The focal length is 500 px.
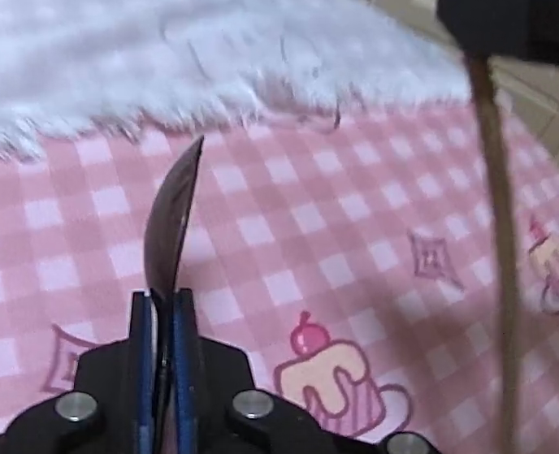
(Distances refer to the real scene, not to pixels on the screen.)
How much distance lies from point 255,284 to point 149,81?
0.102 m

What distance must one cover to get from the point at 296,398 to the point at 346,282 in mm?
50

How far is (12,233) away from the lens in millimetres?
150

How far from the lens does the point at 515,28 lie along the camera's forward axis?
8.2 cm

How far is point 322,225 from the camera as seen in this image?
0.653 ft

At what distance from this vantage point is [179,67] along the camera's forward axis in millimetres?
219

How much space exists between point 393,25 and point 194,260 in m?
0.238

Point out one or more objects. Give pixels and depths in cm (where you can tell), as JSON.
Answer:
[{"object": "pink checked tablecloth", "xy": [6, 254], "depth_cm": 14.5}, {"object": "chopstick", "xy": [498, 189]}, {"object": "dark metal spoon", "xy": [174, 207], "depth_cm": 12.5}]

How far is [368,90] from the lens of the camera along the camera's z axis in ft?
0.844

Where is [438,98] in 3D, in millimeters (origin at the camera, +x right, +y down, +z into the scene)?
(97, -72, 282)

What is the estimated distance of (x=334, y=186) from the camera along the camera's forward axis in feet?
0.700

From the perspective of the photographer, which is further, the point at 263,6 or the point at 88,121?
the point at 263,6

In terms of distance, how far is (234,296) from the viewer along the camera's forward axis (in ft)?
0.551

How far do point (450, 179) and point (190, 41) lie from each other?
14.8 centimetres

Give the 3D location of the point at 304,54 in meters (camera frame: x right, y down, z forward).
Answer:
(0.016, -0.091, 0.257)

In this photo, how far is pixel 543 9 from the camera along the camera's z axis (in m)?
0.078

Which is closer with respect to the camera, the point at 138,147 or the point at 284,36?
the point at 138,147

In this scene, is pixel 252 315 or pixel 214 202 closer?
pixel 252 315
